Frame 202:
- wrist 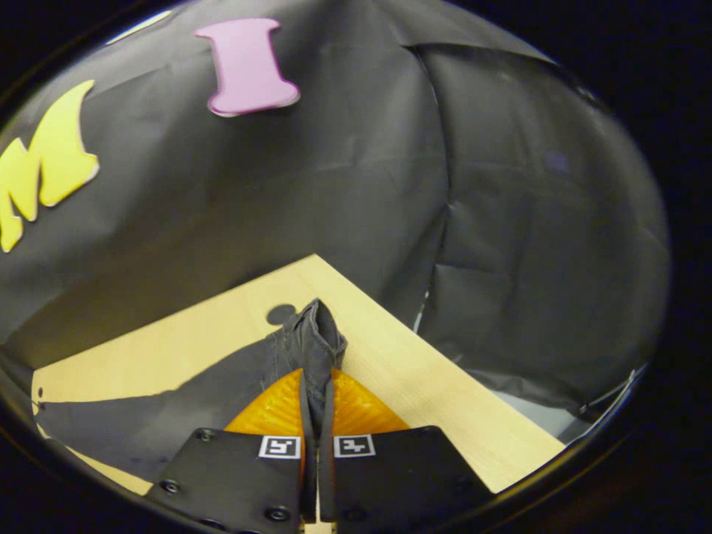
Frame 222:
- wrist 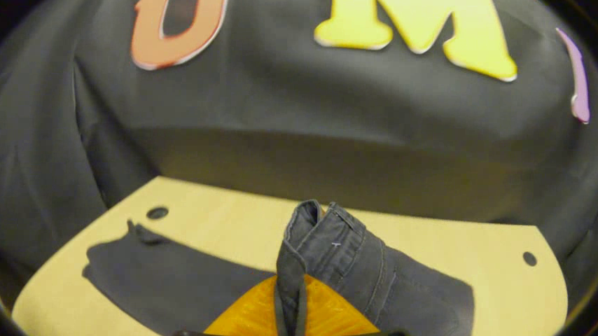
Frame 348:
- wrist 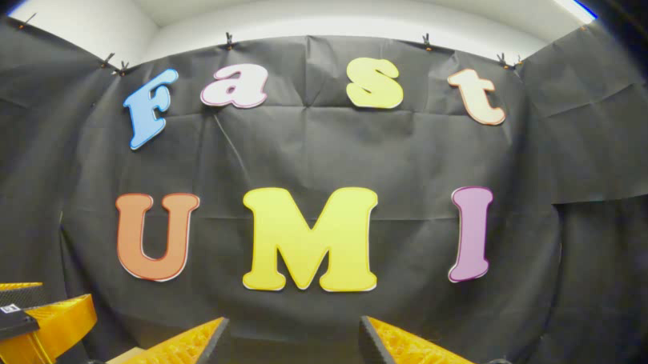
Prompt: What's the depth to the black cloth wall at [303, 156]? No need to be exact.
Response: 678 mm.

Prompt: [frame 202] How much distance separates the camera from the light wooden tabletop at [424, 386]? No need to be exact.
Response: 222 mm.

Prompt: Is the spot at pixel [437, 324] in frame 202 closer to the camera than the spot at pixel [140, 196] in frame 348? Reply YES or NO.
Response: NO.

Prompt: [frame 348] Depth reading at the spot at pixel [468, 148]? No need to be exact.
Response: 714 mm.

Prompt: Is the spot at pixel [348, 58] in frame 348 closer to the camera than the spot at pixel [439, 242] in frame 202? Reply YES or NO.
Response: NO.

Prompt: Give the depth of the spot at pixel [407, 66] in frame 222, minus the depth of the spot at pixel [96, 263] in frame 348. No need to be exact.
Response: -236 mm.

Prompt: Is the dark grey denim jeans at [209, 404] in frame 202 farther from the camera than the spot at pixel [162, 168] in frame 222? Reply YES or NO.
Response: NO.

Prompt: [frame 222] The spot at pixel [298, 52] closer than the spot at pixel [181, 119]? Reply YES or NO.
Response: YES.

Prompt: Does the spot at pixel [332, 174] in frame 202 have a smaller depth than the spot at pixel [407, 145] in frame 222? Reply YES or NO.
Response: NO.

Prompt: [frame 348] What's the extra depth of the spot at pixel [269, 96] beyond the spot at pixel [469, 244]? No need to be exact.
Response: 135 mm.

